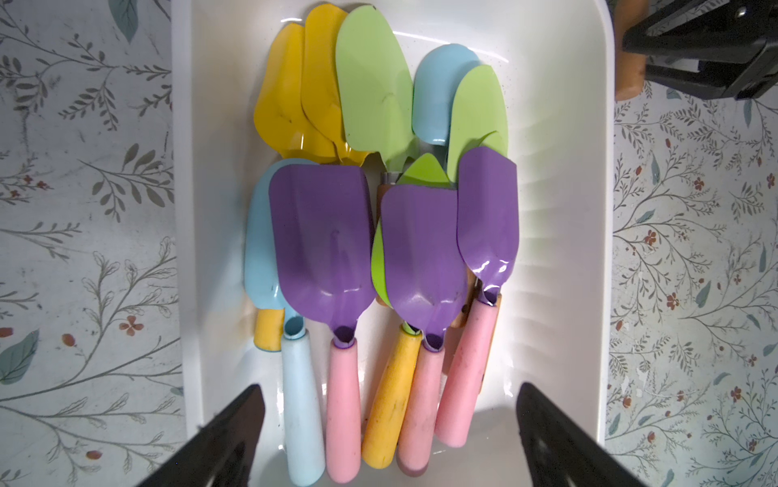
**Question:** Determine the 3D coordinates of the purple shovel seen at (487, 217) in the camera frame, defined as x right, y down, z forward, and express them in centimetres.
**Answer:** 6.7, -1.6, 18.4

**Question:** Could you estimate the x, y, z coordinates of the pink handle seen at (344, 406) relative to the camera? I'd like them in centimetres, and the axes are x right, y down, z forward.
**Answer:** -2.8, 9.8, 17.4

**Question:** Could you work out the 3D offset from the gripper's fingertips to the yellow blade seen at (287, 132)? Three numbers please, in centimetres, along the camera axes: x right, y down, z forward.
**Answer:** -6.1, -11.3, 6.9

